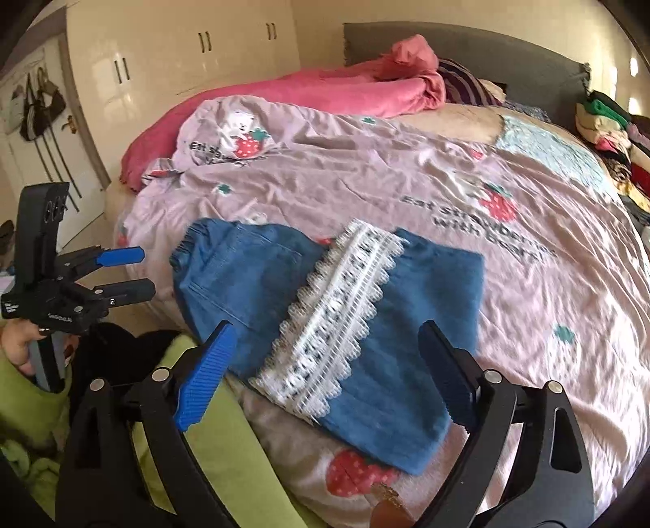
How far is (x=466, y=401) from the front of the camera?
0.207ft

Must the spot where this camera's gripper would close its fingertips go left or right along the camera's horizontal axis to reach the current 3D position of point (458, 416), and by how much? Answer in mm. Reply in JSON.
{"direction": "right", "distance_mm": 45}

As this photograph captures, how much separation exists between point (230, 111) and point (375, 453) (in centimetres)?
74.1

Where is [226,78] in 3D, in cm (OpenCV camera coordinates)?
(-93.2, -171.5, 179.1)

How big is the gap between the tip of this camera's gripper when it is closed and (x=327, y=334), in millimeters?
88

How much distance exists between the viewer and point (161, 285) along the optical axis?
0.318 meters

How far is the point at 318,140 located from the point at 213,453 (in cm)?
60.7

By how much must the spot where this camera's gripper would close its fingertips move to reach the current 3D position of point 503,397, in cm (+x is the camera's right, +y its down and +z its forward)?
(5.5, 0.7, -7.5)

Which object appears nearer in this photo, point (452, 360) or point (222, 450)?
point (452, 360)

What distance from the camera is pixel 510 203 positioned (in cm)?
34.3

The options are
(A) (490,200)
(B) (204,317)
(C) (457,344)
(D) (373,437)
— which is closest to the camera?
(D) (373,437)

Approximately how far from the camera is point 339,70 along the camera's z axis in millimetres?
1299

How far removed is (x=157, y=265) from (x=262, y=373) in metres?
0.270

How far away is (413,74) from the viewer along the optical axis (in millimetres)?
896

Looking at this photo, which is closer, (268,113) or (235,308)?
(235,308)

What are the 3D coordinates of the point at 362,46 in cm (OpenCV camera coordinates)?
(33.3, -188.8, 160.5)

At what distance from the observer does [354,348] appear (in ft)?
0.673

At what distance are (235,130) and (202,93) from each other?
36.3 cm

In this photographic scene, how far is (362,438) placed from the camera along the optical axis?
15.6 cm

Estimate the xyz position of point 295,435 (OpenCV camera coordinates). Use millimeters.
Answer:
(-26, 156, 181)

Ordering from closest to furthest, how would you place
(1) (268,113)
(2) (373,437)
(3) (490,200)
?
1. (2) (373,437)
2. (3) (490,200)
3. (1) (268,113)

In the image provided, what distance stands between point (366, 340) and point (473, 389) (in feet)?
0.491

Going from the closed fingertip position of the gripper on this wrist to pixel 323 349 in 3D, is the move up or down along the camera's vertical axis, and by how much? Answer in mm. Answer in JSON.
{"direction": "down", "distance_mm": 41}

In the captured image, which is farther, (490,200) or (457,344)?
(490,200)

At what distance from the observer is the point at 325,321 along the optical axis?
0.717 ft

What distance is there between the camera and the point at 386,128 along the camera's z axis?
1.920 ft

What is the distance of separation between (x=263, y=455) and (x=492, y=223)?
406 mm
